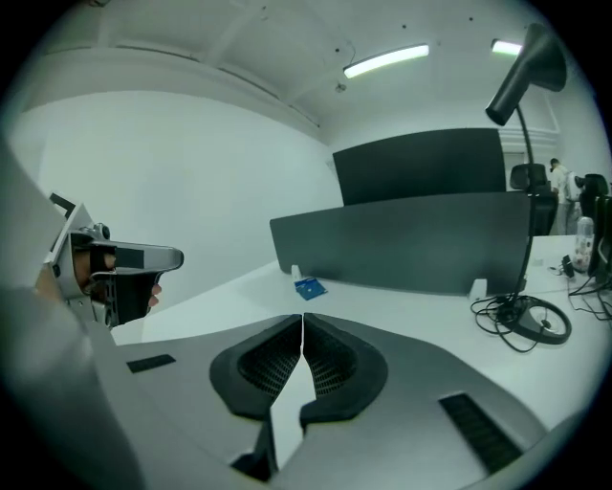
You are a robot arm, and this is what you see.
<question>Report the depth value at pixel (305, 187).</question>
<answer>221.2 centimeters</answer>
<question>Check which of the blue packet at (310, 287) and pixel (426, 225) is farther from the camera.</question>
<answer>the blue packet at (310, 287)</answer>
